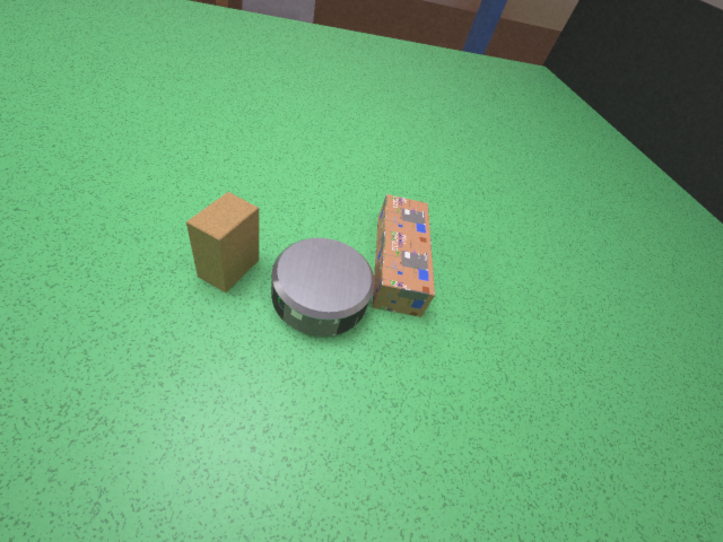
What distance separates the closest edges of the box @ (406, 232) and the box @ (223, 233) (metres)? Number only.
0.108
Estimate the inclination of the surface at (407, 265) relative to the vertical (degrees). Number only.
90
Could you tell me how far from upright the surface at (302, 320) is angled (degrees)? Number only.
1
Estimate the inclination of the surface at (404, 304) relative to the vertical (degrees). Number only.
0
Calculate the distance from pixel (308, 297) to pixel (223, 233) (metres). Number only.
0.077
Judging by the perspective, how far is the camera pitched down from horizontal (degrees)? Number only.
49
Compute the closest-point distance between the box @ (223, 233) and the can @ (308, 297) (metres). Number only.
0.024
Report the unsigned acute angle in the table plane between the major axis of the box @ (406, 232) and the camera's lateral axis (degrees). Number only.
86
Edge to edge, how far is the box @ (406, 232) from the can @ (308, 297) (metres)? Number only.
0.005
